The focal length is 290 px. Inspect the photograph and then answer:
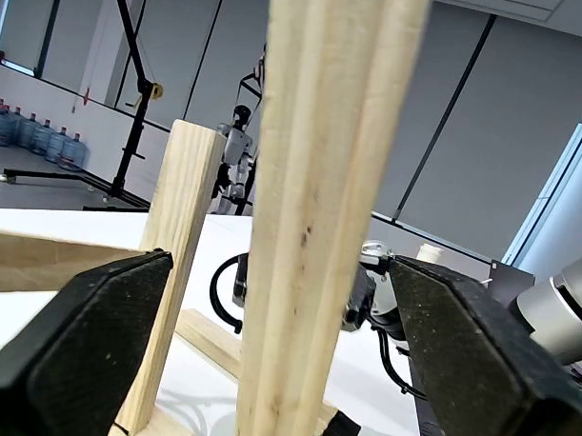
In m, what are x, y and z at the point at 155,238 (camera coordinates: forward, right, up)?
(0.203, -0.096, -0.015)

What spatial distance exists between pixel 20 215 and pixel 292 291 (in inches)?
22.30

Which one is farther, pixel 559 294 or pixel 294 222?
pixel 559 294

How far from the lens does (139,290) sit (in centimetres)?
7.7

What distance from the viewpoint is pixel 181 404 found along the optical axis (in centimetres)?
24.6

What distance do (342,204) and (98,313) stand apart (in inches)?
2.56

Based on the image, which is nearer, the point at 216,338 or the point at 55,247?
the point at 55,247

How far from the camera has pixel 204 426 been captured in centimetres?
23.4

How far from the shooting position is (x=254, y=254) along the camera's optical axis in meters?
0.092

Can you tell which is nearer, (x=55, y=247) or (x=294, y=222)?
(x=294, y=222)

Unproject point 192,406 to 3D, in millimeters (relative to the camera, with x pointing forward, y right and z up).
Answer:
(249, -88, -170)

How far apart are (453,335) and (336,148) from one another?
2.11 inches

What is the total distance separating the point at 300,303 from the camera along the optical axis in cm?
9.2

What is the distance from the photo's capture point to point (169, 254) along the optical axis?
0.092 metres

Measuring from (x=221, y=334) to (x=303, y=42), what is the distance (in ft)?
1.130

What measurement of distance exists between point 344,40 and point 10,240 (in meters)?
0.136

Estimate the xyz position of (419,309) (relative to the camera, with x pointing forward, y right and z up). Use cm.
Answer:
(7.8, 3.5, -2.5)

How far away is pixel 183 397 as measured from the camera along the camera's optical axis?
0.254m

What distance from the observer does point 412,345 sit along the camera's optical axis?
3.14 inches

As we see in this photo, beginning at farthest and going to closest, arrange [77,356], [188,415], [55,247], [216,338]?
[216,338]
[188,415]
[55,247]
[77,356]

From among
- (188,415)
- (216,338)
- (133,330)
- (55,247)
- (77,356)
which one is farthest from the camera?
(216,338)

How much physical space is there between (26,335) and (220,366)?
0.301m

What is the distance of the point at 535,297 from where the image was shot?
271 mm
